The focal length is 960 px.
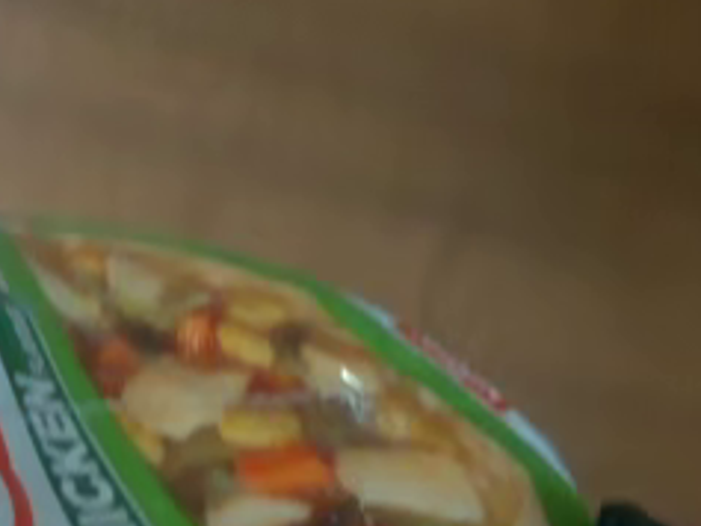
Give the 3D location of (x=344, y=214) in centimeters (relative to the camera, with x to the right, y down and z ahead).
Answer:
(-0.4, -2.2, 42.4)

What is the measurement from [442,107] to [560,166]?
0.199 feet

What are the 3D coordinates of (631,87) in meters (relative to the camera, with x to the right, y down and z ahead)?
(0.129, -0.083, 0.466)

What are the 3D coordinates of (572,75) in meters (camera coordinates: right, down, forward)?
(0.101, -0.088, 0.459)

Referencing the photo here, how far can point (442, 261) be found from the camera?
43.3 centimetres

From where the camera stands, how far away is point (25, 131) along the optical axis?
392mm

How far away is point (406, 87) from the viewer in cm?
43.8

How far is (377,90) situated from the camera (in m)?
0.434

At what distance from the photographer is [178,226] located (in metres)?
0.405

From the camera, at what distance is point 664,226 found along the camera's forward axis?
1.519 ft

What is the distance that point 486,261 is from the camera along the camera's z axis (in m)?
0.439

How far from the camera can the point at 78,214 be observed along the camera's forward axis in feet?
1.295

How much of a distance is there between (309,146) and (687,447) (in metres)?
0.214

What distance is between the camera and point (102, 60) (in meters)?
0.403
